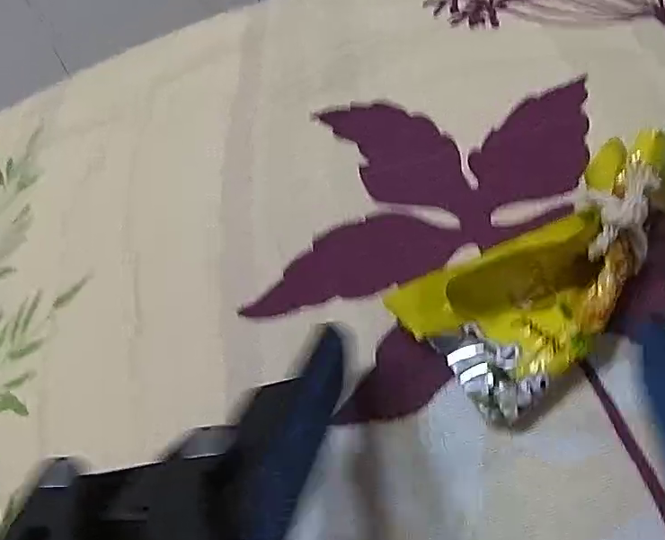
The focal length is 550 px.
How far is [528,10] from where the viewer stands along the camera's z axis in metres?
0.20

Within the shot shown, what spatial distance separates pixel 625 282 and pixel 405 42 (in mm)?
136

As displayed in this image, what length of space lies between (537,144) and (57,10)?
104.1cm

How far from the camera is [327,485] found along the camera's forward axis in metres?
0.12

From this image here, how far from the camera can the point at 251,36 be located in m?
0.25

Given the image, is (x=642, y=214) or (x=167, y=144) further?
(x=167, y=144)

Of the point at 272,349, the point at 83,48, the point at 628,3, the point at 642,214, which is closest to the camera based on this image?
the point at 642,214

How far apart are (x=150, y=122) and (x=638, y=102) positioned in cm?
20.2

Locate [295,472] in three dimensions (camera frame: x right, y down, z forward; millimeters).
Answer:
(-8, 34, 89)

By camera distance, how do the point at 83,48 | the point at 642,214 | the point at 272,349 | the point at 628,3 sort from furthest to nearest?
the point at 83,48, the point at 628,3, the point at 272,349, the point at 642,214

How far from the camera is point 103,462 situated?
0.15 meters

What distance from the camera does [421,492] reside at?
11.7 cm

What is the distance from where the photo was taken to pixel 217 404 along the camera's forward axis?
14.7 cm

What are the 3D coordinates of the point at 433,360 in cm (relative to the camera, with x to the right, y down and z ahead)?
(2.4, 2.2, 13.2)

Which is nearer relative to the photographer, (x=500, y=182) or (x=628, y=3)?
(x=500, y=182)

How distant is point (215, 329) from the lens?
6.32 inches

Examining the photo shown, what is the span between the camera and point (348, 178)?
0.577 feet

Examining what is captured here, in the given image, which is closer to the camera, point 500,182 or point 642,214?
point 642,214

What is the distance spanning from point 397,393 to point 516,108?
0.10 metres

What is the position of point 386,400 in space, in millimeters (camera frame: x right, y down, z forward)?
(12, 32, 131)

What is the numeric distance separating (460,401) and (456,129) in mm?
92

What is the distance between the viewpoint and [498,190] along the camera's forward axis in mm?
154

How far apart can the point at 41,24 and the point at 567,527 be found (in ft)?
3.73
